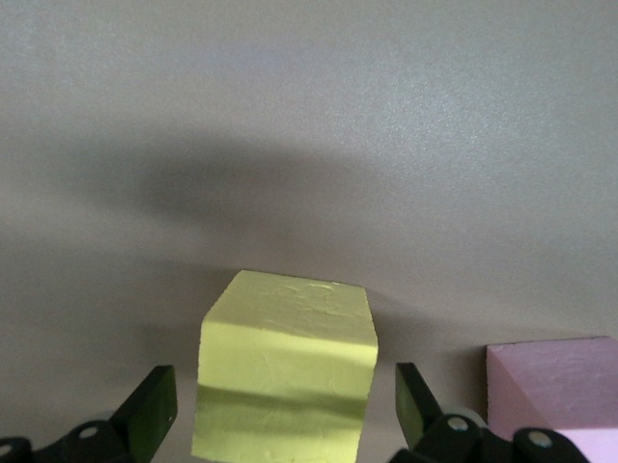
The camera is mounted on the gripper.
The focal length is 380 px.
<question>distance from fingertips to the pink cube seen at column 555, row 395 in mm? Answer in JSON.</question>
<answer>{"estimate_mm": 108}</answer>
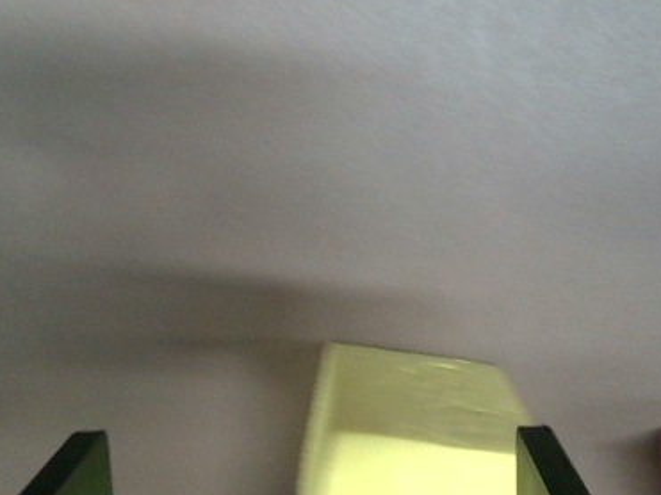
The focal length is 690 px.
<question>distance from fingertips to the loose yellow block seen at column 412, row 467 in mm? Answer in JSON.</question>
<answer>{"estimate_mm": 36}</answer>
